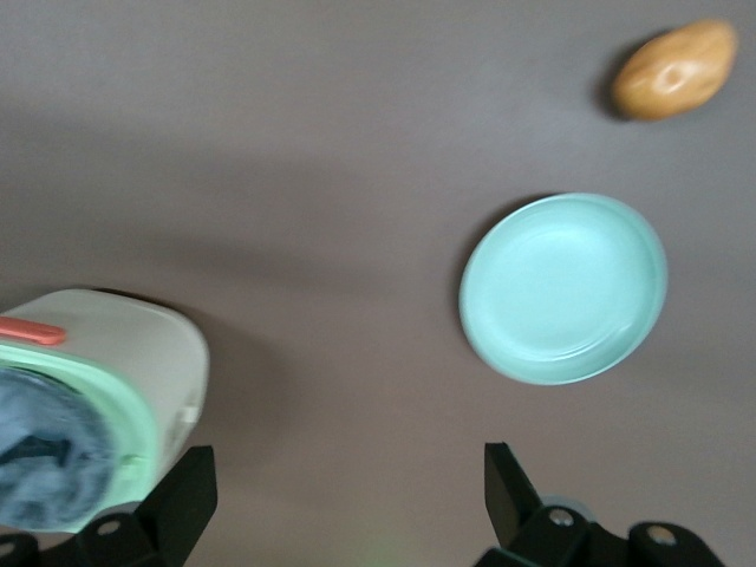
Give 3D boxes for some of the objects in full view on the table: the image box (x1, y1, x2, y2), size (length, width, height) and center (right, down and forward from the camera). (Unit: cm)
1. brown potato: [612, 19, 737, 120], [9.5, 6.3, 5.5], [24.8, -18.0, 38.8] cm
2. turquoise plate: [460, 194, 667, 385], [19.9, 19.6, 2.1], [18.6, 0.9, 46.4] cm

